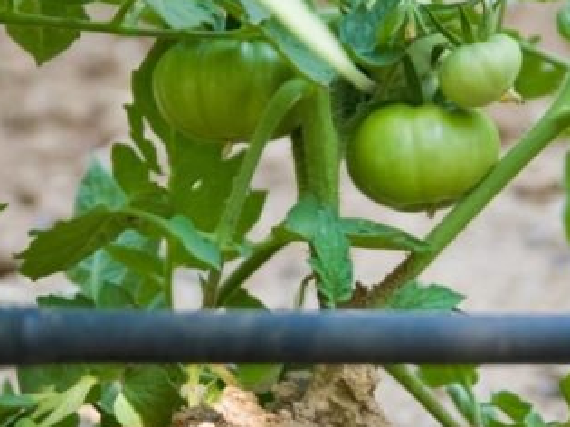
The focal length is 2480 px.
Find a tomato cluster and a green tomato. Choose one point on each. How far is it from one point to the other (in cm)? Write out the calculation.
Tomato cluster: at (380, 140), depth ≈ 85.6 cm
Green tomato: at (420, 154), depth ≈ 85.4 cm
Offset across the image ≈ 1.5 cm
Depth offset = 85.6 - 85.4 = 0.2 cm
Straight-line distance = √(offset across the image² + depth offset²) = √(1.5² + 0.2²) = 1.5 cm
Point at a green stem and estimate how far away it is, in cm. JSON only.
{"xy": [509, 158], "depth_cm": 88.4}
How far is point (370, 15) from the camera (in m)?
0.84
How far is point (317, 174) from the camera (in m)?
0.88
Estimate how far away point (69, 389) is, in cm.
86.5
